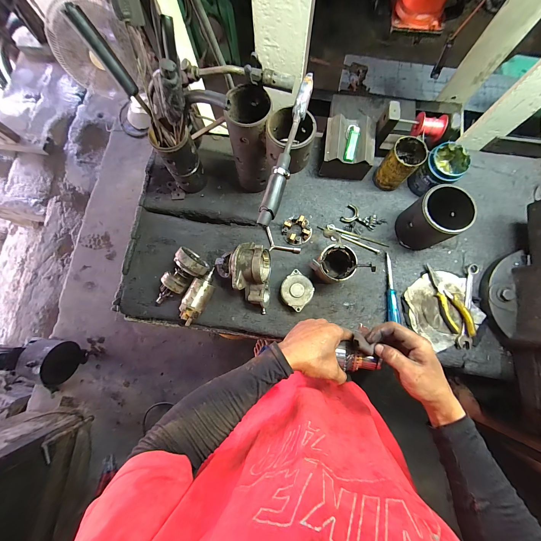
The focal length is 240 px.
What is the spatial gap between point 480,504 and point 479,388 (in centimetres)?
142.9

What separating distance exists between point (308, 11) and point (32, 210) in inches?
93.54

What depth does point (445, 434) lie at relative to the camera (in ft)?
1.053

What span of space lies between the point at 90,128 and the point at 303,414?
2875 millimetres

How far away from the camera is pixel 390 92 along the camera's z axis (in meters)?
1.201

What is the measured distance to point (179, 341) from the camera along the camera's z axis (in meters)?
1.425

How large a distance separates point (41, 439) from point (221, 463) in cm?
132.9

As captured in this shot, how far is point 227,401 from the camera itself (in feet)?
1.093

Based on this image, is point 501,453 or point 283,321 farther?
point 501,453

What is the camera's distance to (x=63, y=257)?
70.85 inches

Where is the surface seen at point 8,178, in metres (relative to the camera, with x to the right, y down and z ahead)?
(-2.122, -0.746, 1.924)

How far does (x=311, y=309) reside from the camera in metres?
0.598

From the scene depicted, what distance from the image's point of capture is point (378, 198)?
2.106ft

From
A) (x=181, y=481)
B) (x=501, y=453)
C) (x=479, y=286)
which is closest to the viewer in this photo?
(x=181, y=481)

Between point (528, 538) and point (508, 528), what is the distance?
0.061 feet

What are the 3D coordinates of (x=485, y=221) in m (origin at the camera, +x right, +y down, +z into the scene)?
(0.568, -0.130, 0.626)

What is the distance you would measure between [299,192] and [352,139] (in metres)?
0.174

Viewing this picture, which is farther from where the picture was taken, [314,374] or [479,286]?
[479,286]

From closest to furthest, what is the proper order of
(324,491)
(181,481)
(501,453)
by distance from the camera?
(324,491), (181,481), (501,453)

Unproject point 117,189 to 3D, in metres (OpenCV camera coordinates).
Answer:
(-1.158, -0.613, 1.796)

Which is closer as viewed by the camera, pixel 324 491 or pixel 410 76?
pixel 324 491

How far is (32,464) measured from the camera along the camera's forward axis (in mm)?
1099

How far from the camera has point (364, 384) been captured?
49.34 inches
